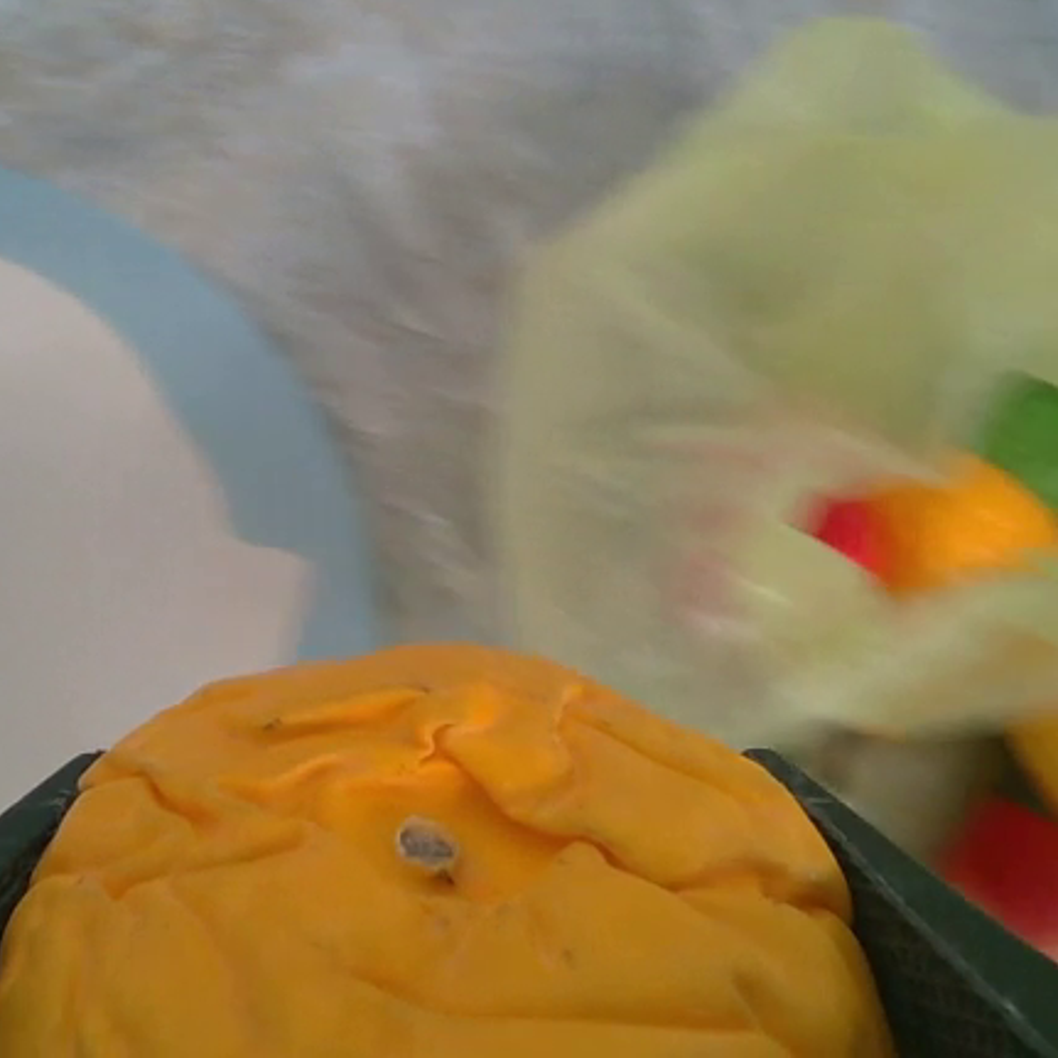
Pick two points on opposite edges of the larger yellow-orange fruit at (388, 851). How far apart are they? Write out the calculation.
True span ≈ 5.9 cm
Edges: (47, 851), (828, 851)
Span in the image = 828 - 47 = 781 px
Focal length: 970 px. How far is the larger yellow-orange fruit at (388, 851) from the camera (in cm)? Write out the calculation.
Distance = focal length · true span / span in the image = 970 · 5.9 / 781 = 7.3 cm
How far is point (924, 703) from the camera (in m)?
0.172
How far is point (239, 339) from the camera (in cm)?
27.4
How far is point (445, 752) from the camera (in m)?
0.081
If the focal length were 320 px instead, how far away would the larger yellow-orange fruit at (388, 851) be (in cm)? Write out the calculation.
Distance = focal length · true span / span in the image = 320 · 5.9 / 781 = 2.4 cm
